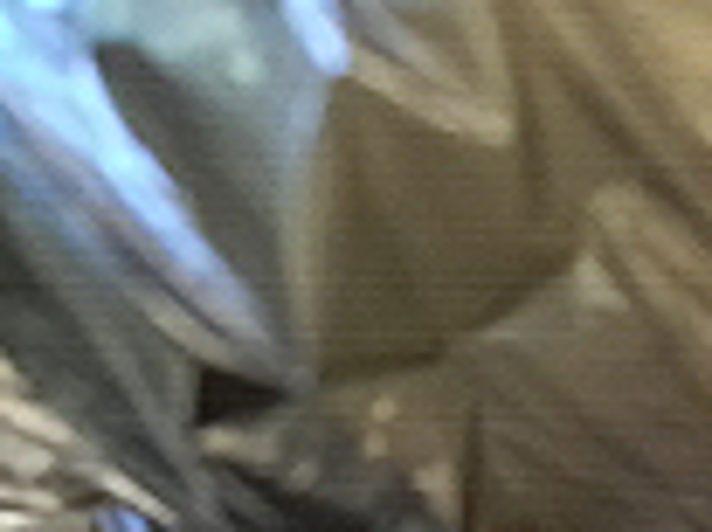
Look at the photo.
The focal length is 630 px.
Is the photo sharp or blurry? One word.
Blurry
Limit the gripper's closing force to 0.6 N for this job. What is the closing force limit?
0.6 N
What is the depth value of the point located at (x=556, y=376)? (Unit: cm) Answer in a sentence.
The distance from the camera to the point located at (x=556, y=376) is 14.2 cm.
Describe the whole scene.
This is a blurry close-up of creased, folded-looking material. The right side is brownish, while the upper left has bright bluish-white highlights. It isn't clear exactly what the material is.
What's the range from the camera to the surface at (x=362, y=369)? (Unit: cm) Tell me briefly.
The surface at (x=362, y=369) is at a depth of 13.5 cm.
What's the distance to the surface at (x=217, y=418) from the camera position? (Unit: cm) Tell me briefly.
The depth at the surface at (x=217, y=418) is 13.1 cm.
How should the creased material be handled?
Pinch a raised fold gently and lift slowly, since it may be flexible and could snag.
